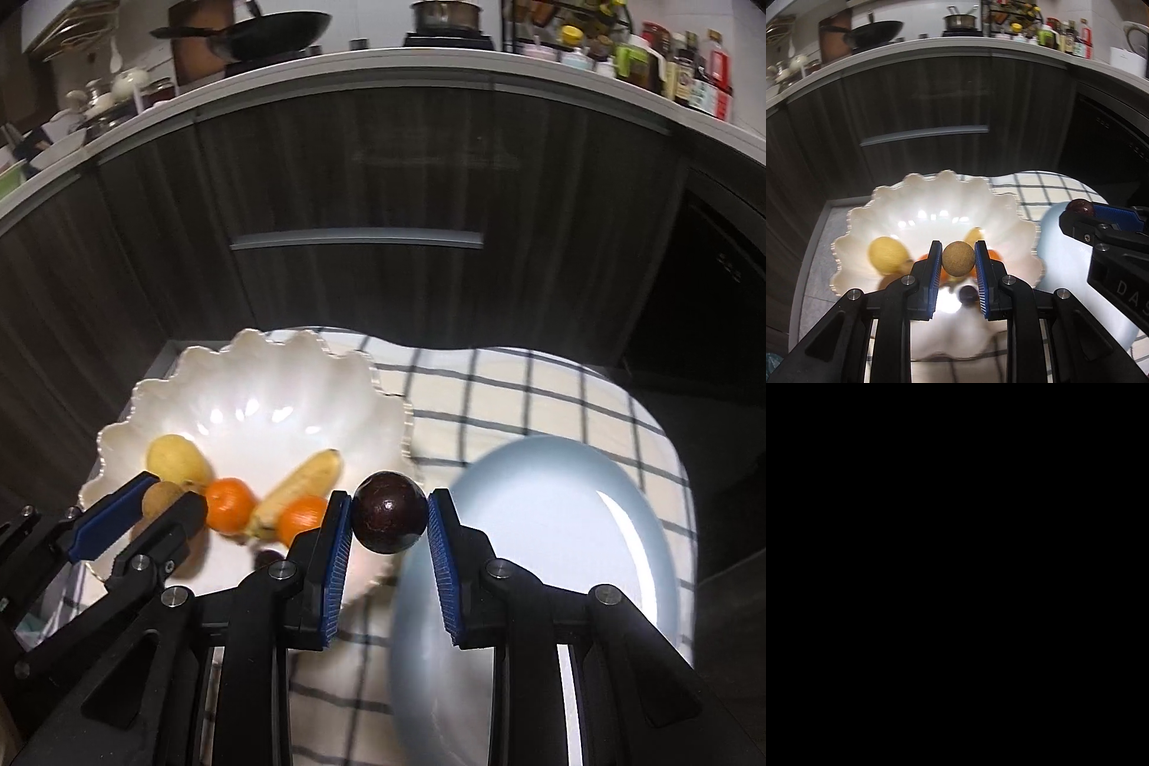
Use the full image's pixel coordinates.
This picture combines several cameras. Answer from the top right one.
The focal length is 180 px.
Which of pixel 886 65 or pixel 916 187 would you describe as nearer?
pixel 916 187

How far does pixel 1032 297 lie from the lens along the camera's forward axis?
0.060 metres

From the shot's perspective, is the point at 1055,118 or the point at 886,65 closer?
the point at 886,65

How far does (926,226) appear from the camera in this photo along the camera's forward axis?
1.029 ft

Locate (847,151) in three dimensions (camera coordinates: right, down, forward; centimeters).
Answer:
(-54.0, -20.1, 76.0)

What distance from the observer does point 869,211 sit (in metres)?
0.277

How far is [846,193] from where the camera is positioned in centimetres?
93.6

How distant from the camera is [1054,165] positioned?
0.915 metres

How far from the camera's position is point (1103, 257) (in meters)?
0.051

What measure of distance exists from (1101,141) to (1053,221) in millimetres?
519

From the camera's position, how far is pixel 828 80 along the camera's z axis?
0.504 m

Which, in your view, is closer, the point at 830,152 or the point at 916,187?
the point at 916,187

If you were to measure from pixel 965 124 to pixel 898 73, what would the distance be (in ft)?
1.170

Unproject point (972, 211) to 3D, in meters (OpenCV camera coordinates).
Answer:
(0.027, 0.035, 0.318)

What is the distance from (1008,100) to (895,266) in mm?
741

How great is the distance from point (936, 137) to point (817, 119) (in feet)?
1.935

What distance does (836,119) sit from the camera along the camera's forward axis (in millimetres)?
640
